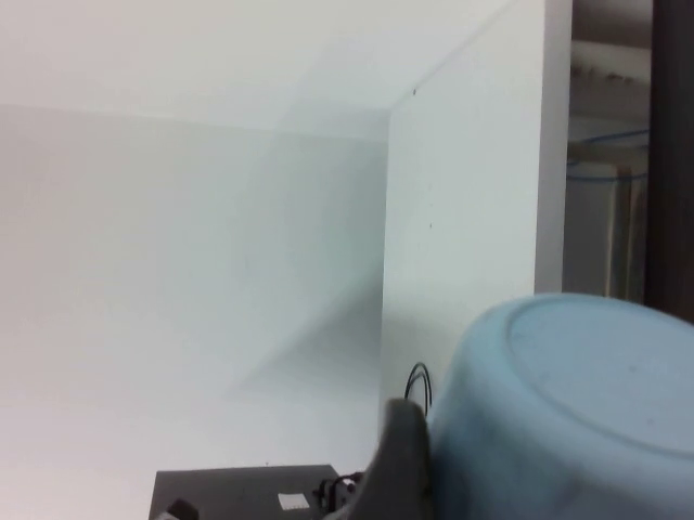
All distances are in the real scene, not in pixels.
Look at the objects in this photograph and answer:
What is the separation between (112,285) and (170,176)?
16.0 centimetres

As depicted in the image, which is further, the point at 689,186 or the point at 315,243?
the point at 315,243

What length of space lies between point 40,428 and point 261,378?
27.7 centimetres

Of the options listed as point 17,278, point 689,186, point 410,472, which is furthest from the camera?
point 17,278

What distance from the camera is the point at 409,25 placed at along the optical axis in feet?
2.111

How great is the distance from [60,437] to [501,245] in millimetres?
584

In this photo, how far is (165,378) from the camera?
854mm

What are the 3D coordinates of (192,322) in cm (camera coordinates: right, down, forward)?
(-19.2, 7.2, 86.6)

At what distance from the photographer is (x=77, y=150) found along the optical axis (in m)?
0.824

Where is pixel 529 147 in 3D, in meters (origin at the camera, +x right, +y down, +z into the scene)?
(0.166, -0.104, 0.569)

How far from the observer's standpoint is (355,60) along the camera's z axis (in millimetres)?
714

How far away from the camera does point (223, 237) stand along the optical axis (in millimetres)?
882

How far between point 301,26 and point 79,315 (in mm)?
454

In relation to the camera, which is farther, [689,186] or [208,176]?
[208,176]

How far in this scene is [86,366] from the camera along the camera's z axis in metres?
0.826

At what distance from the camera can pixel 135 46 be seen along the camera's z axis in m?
0.668

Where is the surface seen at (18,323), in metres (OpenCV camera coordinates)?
(-0.390, 0.068, 0.807)

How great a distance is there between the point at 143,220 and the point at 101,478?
0.331 m

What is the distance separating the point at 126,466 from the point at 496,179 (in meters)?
0.580

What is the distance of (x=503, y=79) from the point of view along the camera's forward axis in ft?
2.019

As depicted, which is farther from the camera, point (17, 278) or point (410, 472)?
point (17, 278)

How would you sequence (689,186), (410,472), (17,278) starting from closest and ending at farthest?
1. (410,472)
2. (689,186)
3. (17,278)

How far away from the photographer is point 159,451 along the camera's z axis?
2.793 ft
